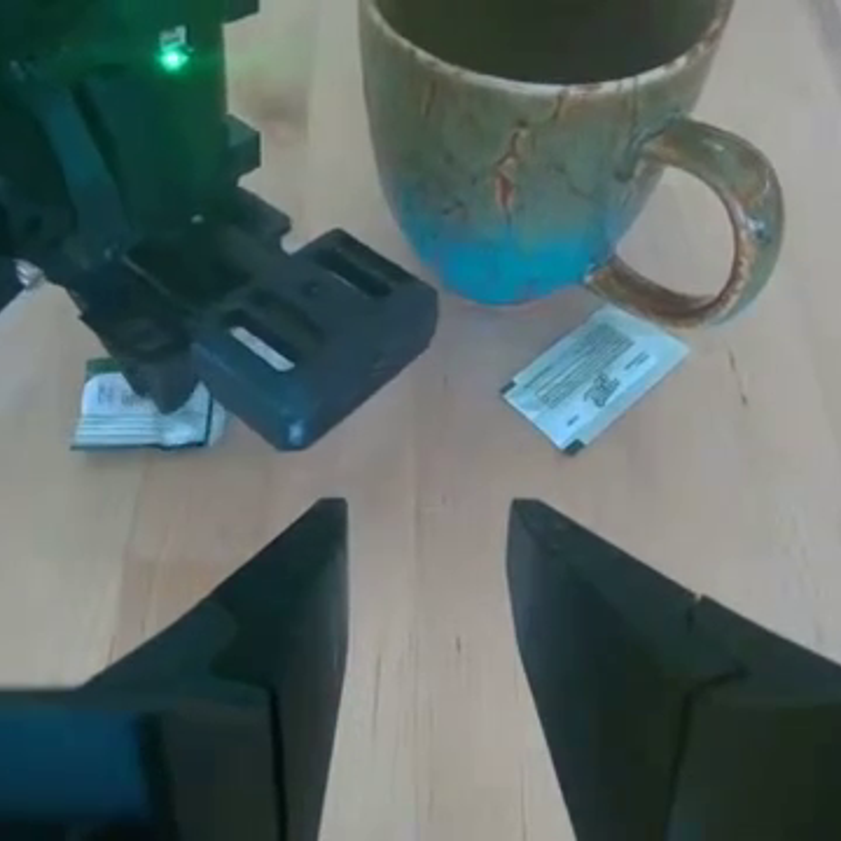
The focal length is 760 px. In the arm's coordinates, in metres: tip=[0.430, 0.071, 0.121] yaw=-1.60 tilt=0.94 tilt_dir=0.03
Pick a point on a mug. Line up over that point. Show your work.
Mug: pixel (529, 92)
Going straight down, the gripper lands at: (436, 729)
Offset right in the picture: about 0.028 m
Offset up in the picture: about 0.122 m
Picture right, in the arm's axes = (cos(yaw), sin(yaw)) = (cos(-1.60), sin(-1.60)) = (-0.029, -1.000)
Picture up, in the arm's axes = (-sin(yaw), cos(yaw)) = (1.000, -0.029)
Move = offset right * picture right + offset up * picture up = 0.028 * (-0.029, -1.000) + 0.122 * (1.000, -0.029) = (0.121, -0.032) m
Goal = tip + move = (0.430, 0.071) + (0.121, -0.032) = (0.551, 0.039) m
Distance to move = sqrt(0.121^2 + (-0.032)^2) = 0.125 m
Lined up to begin with (within 0.02 m)? 0.125 >= 0.02, so no
